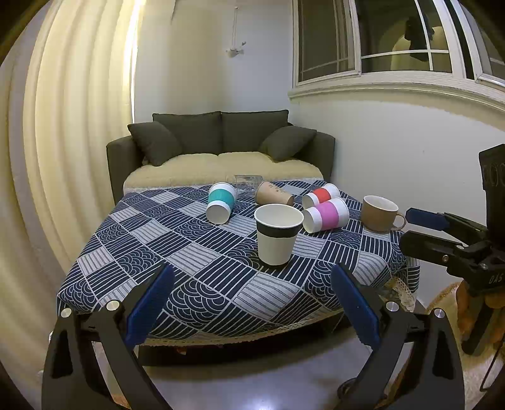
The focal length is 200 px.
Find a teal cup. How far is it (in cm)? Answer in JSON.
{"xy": [221, 202], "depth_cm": 42.7}
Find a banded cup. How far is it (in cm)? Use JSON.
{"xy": [278, 233], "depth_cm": 27.1}
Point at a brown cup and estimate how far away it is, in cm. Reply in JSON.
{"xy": [274, 193], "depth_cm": 48.8}
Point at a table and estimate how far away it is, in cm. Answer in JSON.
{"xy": [196, 252], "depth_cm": 34.7}
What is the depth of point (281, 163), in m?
1.103
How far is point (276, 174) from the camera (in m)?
1.011
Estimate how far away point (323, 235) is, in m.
0.405
